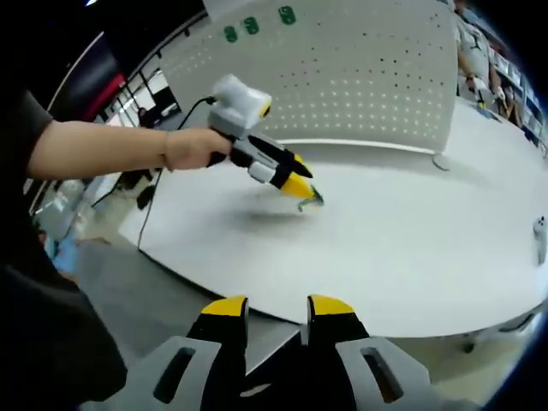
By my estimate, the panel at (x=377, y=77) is 23.2 centimeters from the camera.
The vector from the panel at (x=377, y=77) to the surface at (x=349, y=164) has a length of 19.5 centimeters.
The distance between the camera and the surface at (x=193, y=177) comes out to 48.2 centimeters.
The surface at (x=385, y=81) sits 23.0 centimeters from the camera.
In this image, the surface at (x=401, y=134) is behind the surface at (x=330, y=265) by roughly 7.5 centimeters.
